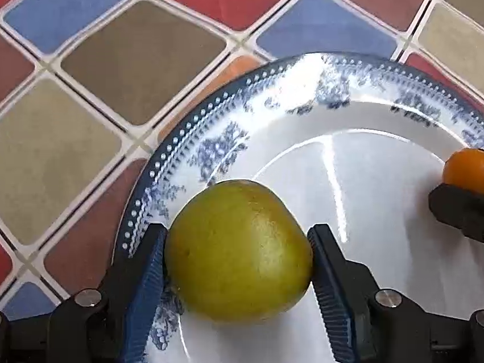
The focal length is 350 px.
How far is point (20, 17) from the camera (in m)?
0.184
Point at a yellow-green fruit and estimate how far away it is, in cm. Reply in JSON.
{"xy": [236, 251], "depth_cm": 8.9}
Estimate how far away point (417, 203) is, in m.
0.149
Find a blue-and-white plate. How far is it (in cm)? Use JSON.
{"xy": [350, 138], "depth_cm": 15.9}
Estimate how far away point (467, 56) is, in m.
0.202
